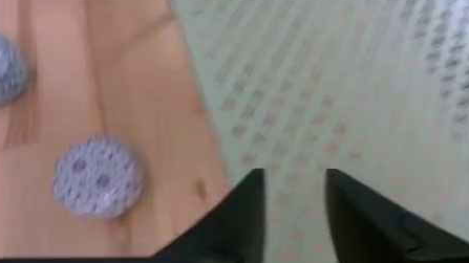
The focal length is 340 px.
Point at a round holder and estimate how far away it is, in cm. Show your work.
Pixel: (98, 182)
Edge pixels: (54, 172), (142, 181)
Apparent span = √((142 - 54)² + (181 - 172)²) = 88 px
True span ≈ 6.5 cm
Depth = focal length × true span / apparent span = 340 × 6.5 / 88 = 25.1 cm
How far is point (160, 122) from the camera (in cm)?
32.2
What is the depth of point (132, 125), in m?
0.319
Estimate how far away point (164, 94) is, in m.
0.333
